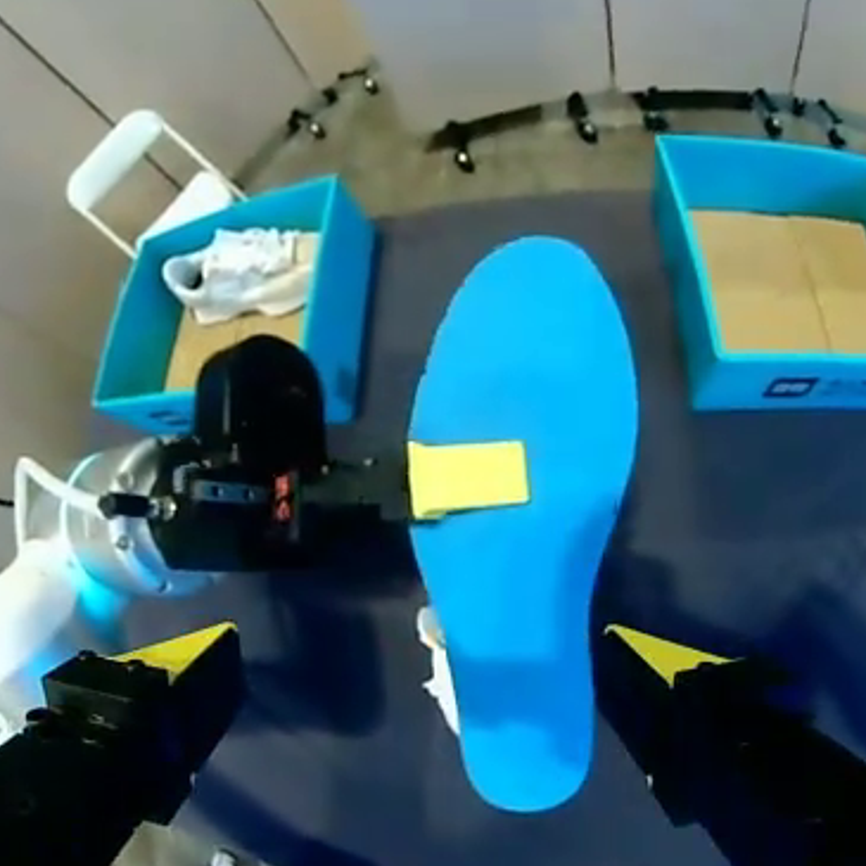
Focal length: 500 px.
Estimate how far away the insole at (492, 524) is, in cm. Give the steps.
Real size ≈ 7.2 cm
Edges: (416, 524), (610, 524)
Apparent size = 610 - 416 = 194 px
Depth = focal length * real size / apparent size = 500 * 7.2 / 194 = 18.6 cm
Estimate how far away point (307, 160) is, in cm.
194.5
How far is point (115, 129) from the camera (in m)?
1.215
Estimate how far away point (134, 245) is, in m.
1.628
